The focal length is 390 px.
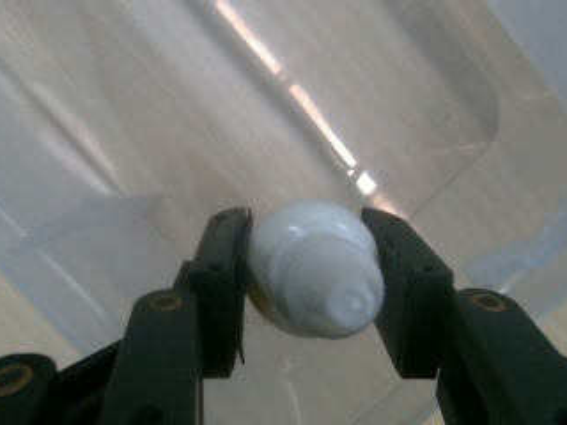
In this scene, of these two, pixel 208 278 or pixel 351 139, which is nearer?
pixel 208 278

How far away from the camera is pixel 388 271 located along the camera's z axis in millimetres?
87

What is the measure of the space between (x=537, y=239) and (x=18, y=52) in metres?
0.28

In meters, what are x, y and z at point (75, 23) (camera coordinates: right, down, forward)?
(-0.100, -0.091, 0.179)

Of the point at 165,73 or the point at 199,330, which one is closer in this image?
the point at 199,330

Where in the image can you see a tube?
[318,266]

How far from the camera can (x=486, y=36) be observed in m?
0.20

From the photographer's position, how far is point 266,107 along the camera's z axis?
19.1 cm

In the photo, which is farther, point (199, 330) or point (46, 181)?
point (46, 181)

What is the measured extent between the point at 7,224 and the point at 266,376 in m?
0.15

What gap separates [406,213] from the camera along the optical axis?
0.660ft

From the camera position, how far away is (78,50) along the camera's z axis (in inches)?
7.11

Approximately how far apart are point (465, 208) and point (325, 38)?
0.11 meters

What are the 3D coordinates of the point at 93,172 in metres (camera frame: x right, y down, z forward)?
(-0.095, -0.020, 0.187)

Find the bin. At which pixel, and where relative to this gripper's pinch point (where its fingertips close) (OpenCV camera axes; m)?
(112,133), offset (-0.088, -0.045, 0.073)

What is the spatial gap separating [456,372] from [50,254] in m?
0.19

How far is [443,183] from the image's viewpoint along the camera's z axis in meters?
0.20

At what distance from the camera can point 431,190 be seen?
0.20 m

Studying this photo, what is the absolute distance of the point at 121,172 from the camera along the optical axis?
188 millimetres
